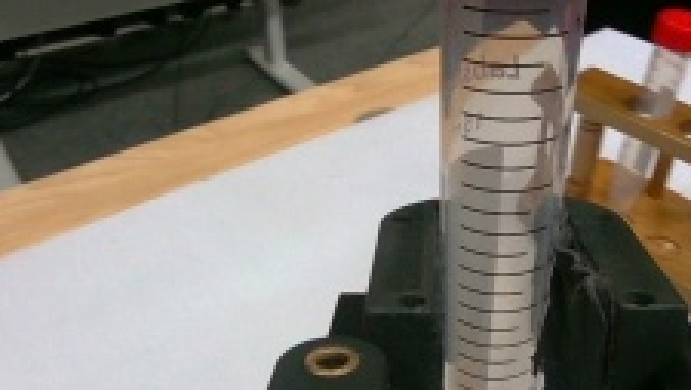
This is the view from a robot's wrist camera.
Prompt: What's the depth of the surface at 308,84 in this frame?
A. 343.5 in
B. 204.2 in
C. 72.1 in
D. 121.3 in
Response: C

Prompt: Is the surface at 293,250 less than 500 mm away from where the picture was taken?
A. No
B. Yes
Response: B

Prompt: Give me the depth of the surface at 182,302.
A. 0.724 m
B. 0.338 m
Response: B

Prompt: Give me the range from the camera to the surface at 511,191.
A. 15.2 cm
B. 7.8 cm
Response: B

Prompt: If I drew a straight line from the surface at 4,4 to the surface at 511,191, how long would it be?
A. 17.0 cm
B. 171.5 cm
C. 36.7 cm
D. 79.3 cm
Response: B

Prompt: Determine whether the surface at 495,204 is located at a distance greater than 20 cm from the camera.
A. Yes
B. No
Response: B

